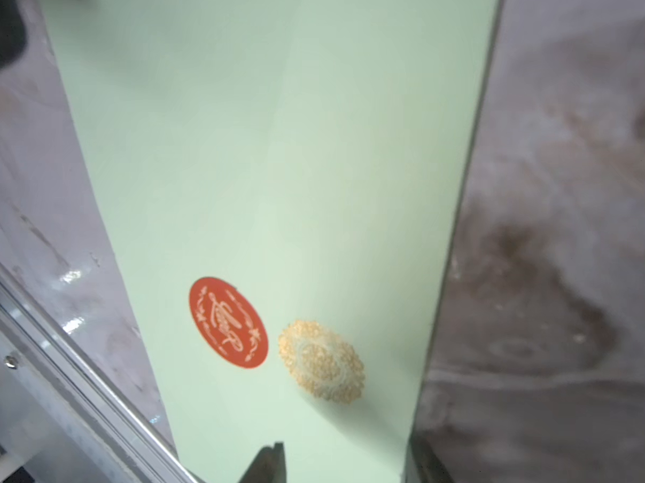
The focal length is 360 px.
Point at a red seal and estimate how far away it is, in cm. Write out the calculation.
Pixel: (230, 324)
Edge pixels: (191, 286), (265, 359)
Apparent size = sqrt((265 - 191)^2 + (359 - 286)^2) = 104 px
True size: about 3.1 cm
Depth = focal length * true size / apparent size = 360 * 3.1 / 104 = 10.7 cm
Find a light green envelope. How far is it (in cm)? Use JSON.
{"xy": [273, 75], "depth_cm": 6.7}
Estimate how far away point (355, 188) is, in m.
0.070
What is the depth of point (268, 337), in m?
0.104
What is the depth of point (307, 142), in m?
0.070
